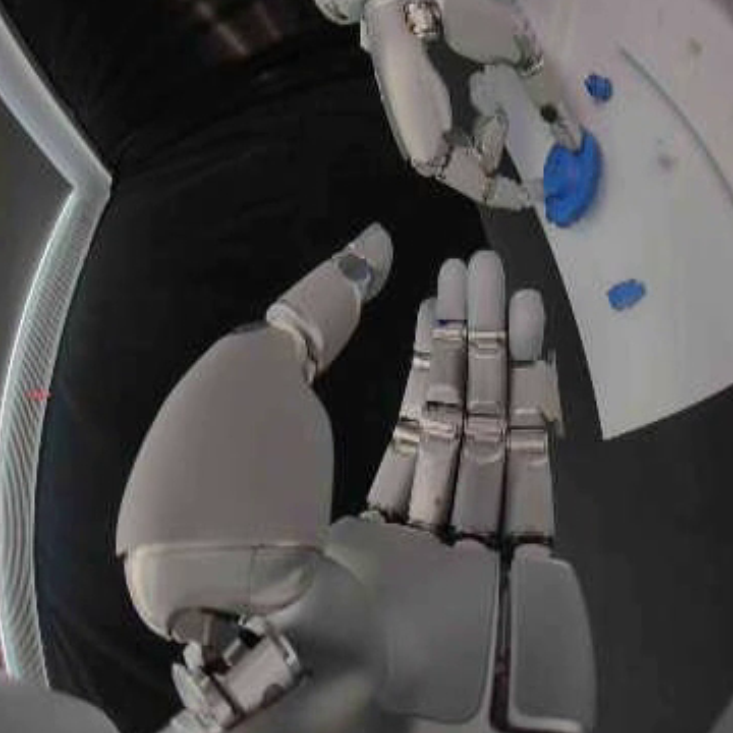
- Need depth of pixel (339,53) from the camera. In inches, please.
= 38.2
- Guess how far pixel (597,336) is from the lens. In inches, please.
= 7.3
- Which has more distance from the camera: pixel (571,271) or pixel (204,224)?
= pixel (204,224)
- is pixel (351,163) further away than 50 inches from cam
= no
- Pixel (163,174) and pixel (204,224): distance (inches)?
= 21.9
